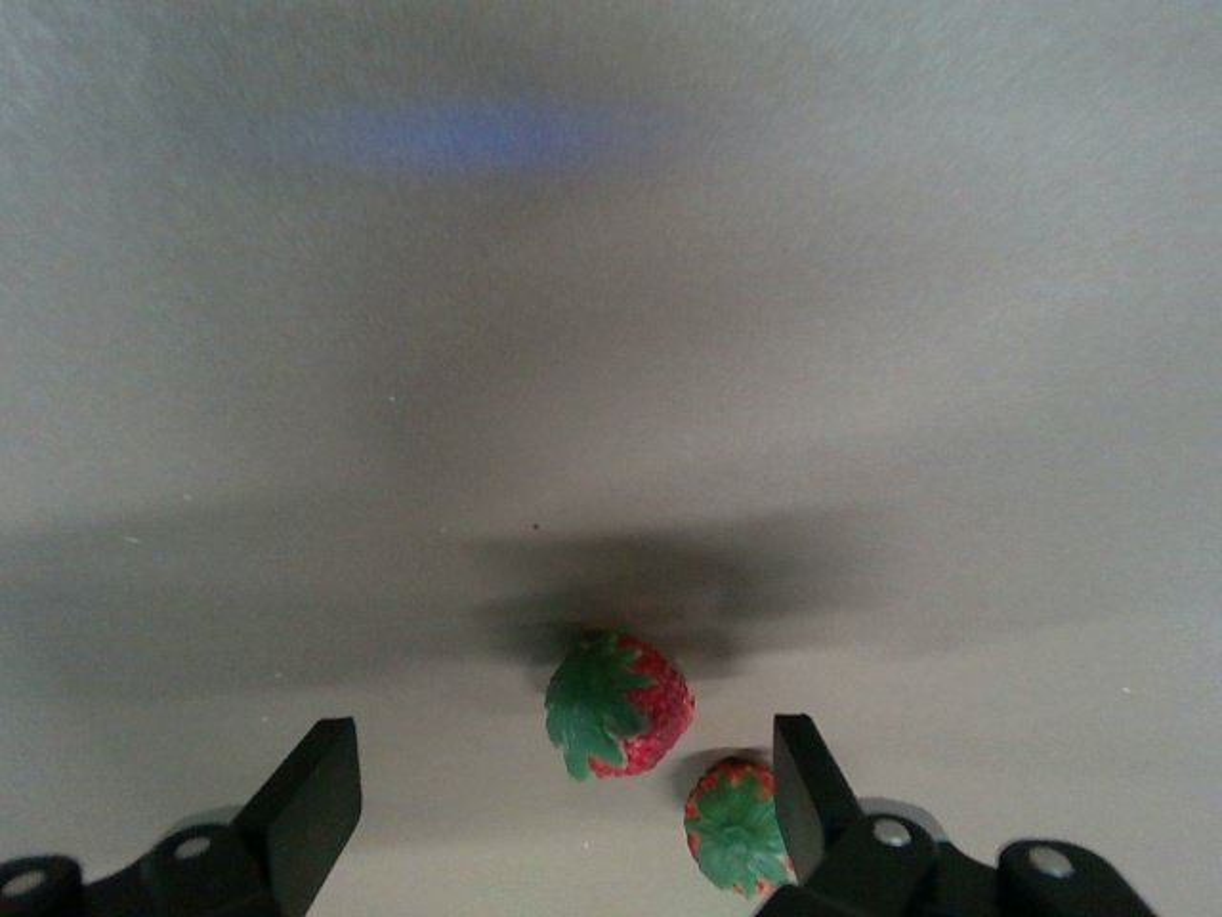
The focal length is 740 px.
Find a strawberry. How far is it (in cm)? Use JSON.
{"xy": [621, 707], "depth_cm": 15.7}
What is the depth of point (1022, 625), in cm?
17.0
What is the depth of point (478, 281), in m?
0.125
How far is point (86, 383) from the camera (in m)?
0.137
